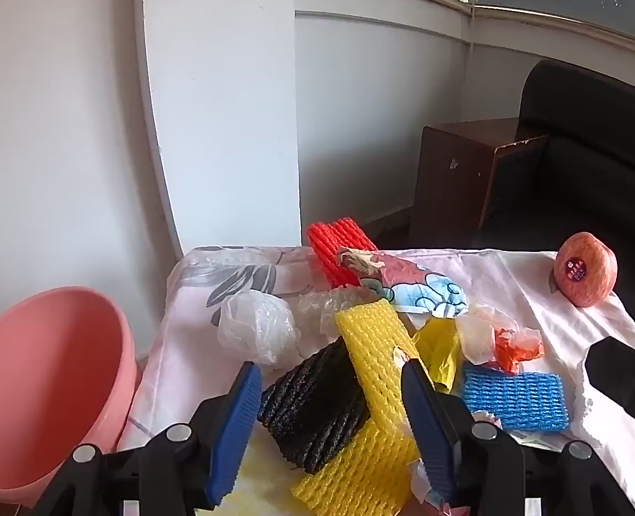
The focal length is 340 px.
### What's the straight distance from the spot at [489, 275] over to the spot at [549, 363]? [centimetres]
11.6 cm

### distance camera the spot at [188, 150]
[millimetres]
526 mm

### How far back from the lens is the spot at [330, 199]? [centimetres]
111.4 cm

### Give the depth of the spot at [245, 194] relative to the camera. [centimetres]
63.9 cm

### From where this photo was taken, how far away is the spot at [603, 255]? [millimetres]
262 mm

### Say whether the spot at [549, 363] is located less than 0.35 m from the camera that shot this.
yes

